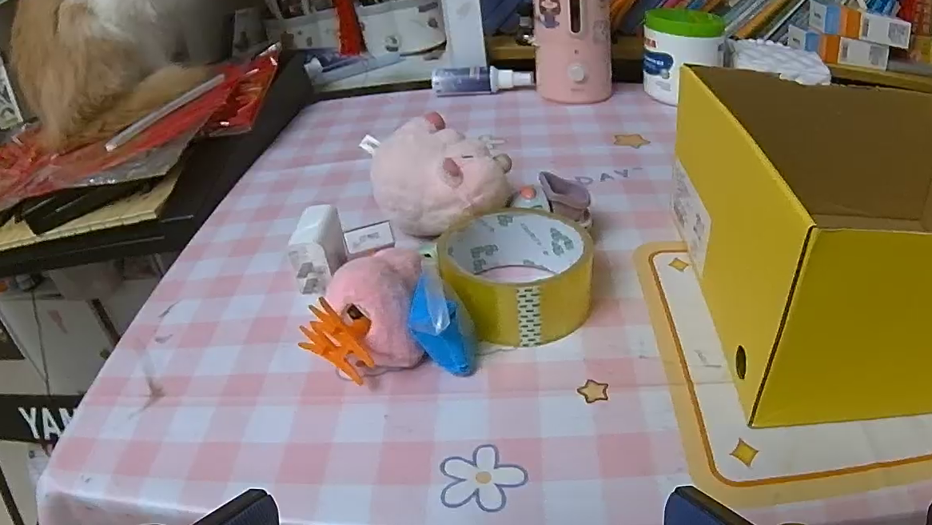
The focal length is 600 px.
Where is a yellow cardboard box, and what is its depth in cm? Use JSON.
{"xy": [886, 261], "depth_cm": 19.9}
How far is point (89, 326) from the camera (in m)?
1.08
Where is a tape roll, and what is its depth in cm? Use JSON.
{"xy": [531, 311], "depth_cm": 31.7}
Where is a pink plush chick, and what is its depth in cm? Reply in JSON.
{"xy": [433, 178], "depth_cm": 36.2}
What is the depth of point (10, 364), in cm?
154.5
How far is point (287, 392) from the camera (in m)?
0.32
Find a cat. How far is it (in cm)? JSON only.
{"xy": [105, 1], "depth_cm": 50.1}
